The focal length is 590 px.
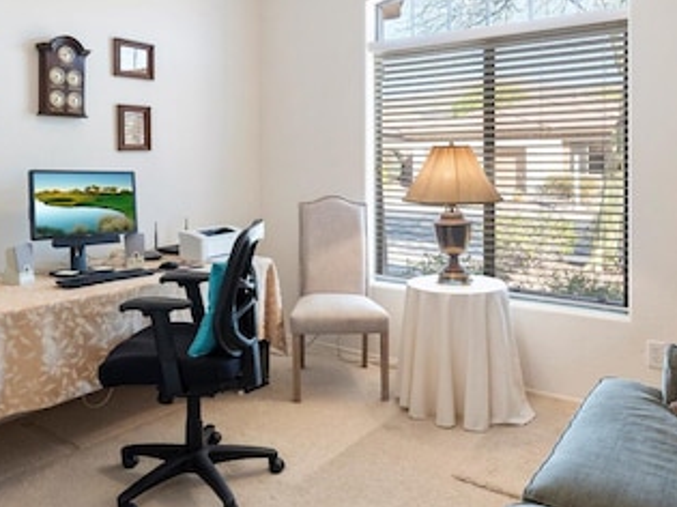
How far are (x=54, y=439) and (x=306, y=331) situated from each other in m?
1.27

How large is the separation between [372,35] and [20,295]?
257cm

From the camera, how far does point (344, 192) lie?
3876 mm

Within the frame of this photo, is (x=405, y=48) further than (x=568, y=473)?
Yes

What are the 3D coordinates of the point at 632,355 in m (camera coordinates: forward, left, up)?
(3.07, -1.44, -0.48)

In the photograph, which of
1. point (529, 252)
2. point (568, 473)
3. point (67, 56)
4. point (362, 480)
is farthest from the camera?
point (529, 252)

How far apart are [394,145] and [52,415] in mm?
2472

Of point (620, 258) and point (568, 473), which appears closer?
point (568, 473)

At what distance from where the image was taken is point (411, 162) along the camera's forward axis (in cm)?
378

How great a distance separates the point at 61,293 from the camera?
2.43 metres

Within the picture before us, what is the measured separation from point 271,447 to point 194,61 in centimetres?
239

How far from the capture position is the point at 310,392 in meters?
3.35

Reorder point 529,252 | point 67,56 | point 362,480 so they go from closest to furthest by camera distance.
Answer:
point 362,480, point 67,56, point 529,252

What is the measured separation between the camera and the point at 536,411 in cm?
313

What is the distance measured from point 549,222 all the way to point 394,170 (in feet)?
3.34

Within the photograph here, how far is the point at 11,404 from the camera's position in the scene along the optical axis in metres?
2.22

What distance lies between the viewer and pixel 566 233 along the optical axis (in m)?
3.32

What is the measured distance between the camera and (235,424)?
9.62 feet

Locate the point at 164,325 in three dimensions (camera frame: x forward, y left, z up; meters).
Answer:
(2.10, 0.62, -0.24)

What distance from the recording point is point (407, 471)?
2.52 meters

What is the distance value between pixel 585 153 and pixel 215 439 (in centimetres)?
235

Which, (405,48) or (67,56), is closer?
(67,56)

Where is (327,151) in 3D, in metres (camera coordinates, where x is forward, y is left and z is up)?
(3.91, 0.08, 0.70)
